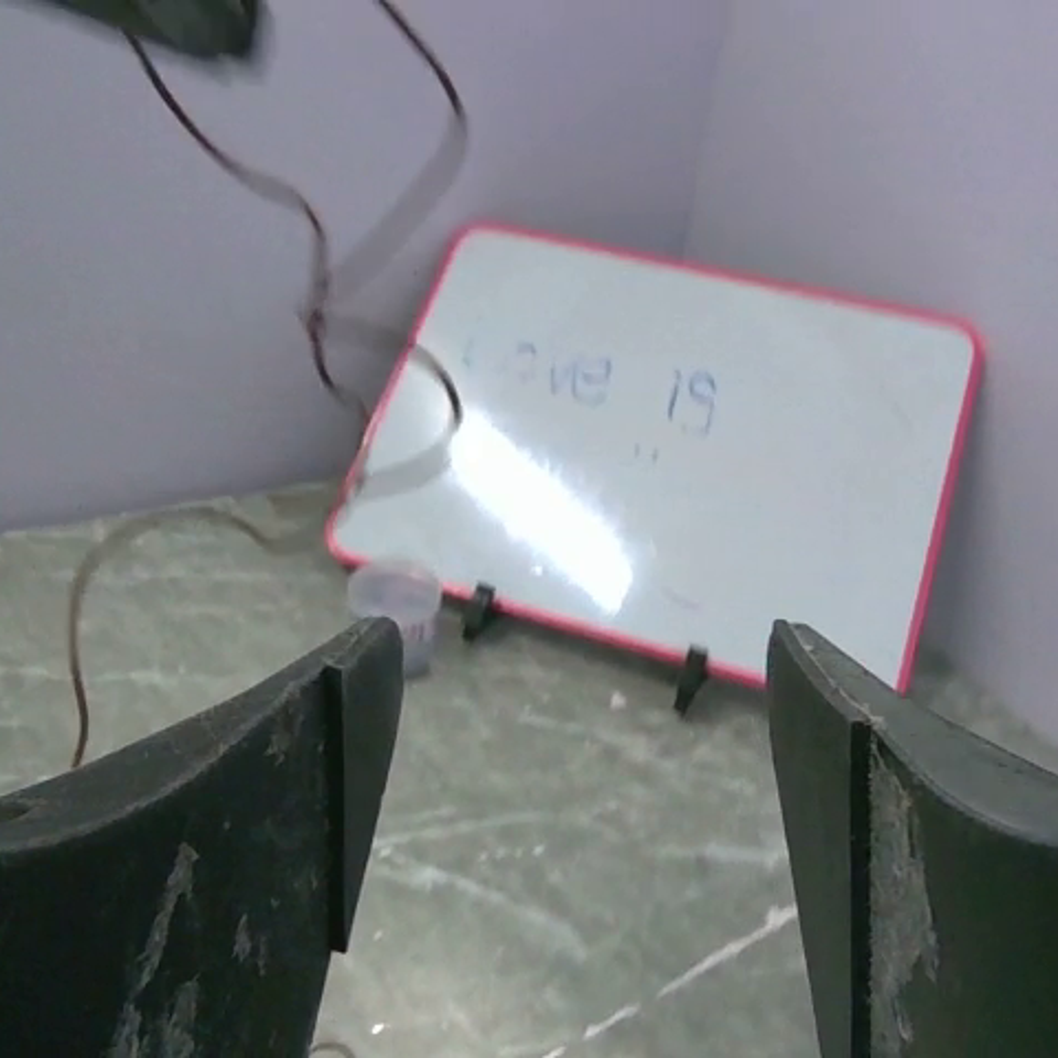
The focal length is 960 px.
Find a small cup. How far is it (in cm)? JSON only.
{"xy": [391, 585], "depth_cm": 61.6}
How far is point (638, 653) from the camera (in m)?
0.684
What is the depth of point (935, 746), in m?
0.090
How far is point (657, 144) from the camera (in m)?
0.851
